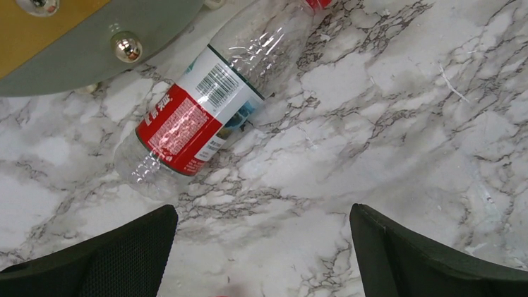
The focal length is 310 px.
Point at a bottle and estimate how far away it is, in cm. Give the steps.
Location: (234, 75)
Endpoints: (195, 60), (253, 113)
Apparent span = sqrt((253 - 195)^2 + (113 - 60)^2) = 79 px
Physical span ≈ 5.9 cm
Depth = focal length * physical span / apparent span = 310 * 5.9 / 79 = 23.2 cm
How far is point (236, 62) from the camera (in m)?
0.224
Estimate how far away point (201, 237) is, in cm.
29.8
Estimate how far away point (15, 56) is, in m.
0.202
